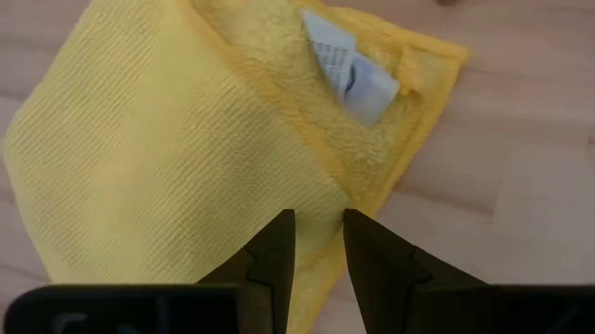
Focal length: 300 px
What two moves in the plane normal to the approach direction would put the TCP in line with the yellow cloth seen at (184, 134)?
2.0 inches left, 1.2 inches up
What two moves in the plane normal to the approach direction would put the TCP in line with the white care label seen at (364, 86)?
0.5 inches right, 1.8 inches up
What's the approach-axis offset to the white care label seen at (364, 86) from the fingertips?
approx. 0.3 inches
